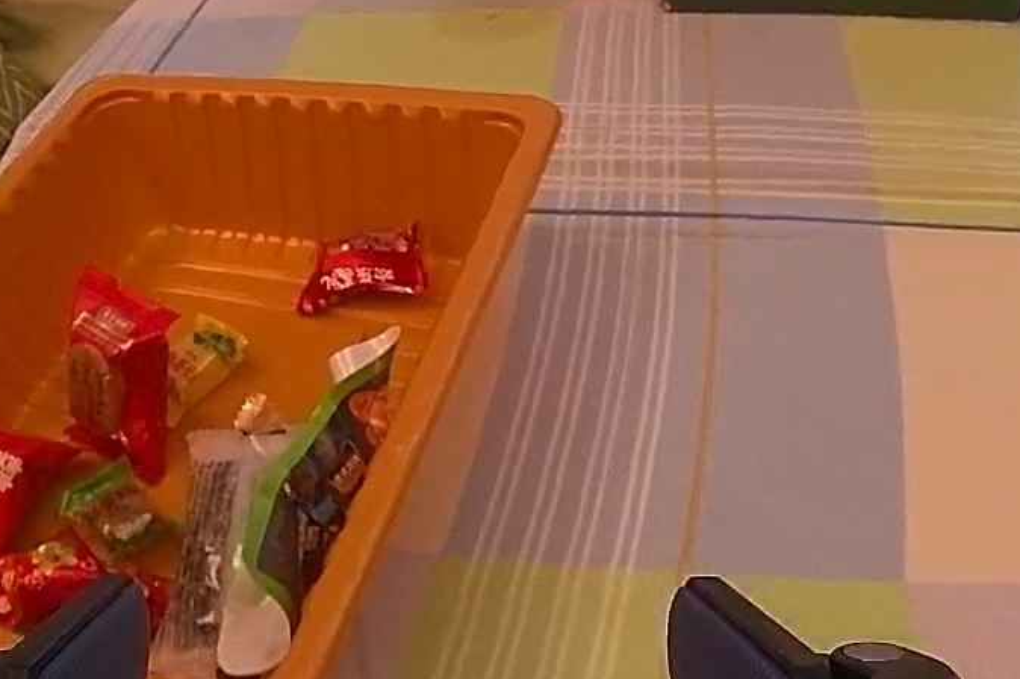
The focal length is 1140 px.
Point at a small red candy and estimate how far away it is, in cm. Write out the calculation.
Location: (382, 259)
Edges: (308, 279), (423, 257)
Size in the image = sqrt((423 - 308)^2 + (279 - 257)^2) = 117 px
Real size ≈ 4.6 cm
Depth = focal length * real size / size in the image = 1140 * 4.6 / 117 = 44.8 cm
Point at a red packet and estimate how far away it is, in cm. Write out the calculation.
Location: (112, 327)
Edges: (113, 455), (124, 287)
Size in the image = sqrt((124 - 113)^2 + (455 - 287)^2) = 168 px
Real size ≈ 6.0 cm
Depth = focal length * real size / size in the image = 1140 * 6.0 / 168 = 40.7 cm
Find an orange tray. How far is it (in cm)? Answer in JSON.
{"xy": [205, 191], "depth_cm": 49.1}
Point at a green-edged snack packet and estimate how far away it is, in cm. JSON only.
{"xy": [306, 492], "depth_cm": 31.5}
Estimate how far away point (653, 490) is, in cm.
36.7
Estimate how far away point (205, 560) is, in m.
0.340
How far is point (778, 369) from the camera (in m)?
0.397
